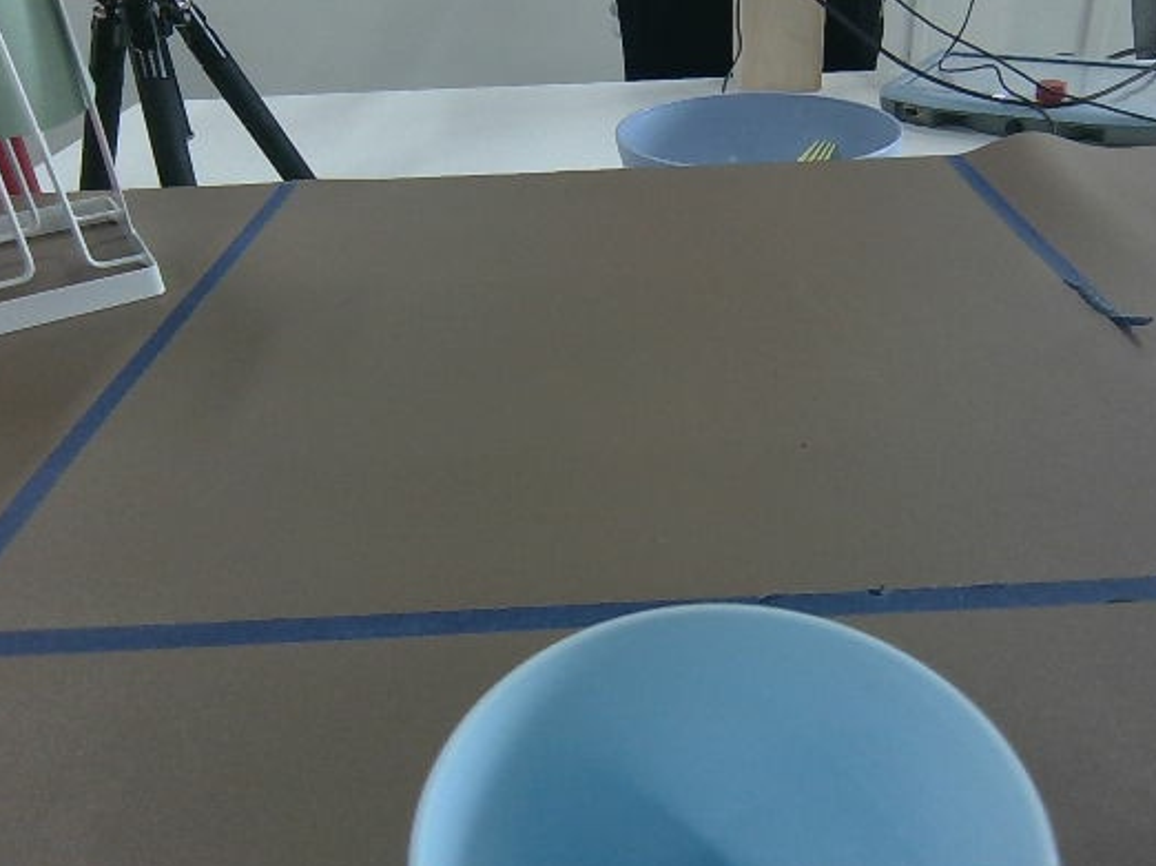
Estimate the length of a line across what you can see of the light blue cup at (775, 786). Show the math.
Physical span ~ 7.9 cm
Edge pixels: (426, 786), (1033, 786)
Apparent span = 1033 - 426 = 607 px
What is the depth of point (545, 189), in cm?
59.4
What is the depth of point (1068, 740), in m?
0.243
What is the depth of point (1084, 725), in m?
0.247
